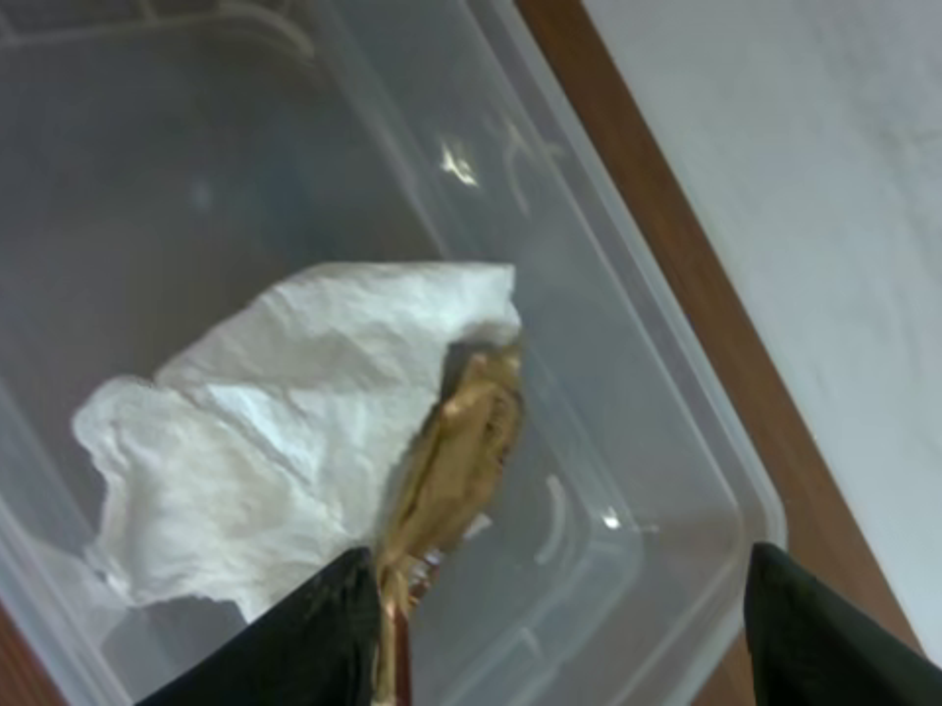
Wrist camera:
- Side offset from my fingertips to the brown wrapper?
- left: 3.9 cm
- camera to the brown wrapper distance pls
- approximately 23.3 cm
